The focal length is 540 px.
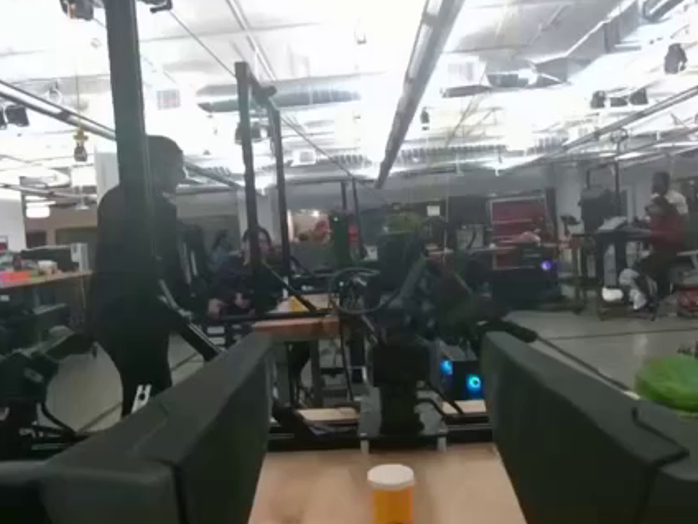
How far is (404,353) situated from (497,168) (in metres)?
4.706

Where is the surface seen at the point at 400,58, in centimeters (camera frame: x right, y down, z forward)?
(43.4, -171.5, 457.1)

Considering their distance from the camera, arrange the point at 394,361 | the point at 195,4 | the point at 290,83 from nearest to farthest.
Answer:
the point at 394,361 < the point at 195,4 < the point at 290,83

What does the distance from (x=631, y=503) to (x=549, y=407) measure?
0.020 metres

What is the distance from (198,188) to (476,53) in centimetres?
269.0

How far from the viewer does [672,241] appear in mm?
4731

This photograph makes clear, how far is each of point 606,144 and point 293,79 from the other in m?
2.925

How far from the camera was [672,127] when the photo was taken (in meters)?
4.865

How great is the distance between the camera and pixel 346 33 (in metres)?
4.181

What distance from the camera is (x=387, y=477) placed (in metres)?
0.515

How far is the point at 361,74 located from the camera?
478.6 centimetres

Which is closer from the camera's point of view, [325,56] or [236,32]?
[236,32]

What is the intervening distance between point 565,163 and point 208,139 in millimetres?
3299

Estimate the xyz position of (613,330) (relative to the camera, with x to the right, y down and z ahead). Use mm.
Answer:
(2227, 578, 4547)

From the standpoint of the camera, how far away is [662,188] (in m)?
4.818

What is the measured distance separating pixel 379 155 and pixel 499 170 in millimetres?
1150

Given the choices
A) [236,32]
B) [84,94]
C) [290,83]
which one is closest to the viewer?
[236,32]

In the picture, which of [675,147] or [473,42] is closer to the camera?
[473,42]

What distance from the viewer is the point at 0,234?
14.581 ft

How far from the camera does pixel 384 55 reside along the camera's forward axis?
14.755ft

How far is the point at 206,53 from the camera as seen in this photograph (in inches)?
166.93

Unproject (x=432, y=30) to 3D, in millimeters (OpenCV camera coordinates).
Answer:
(580, -1622, 3806)

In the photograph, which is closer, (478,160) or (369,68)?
(369,68)
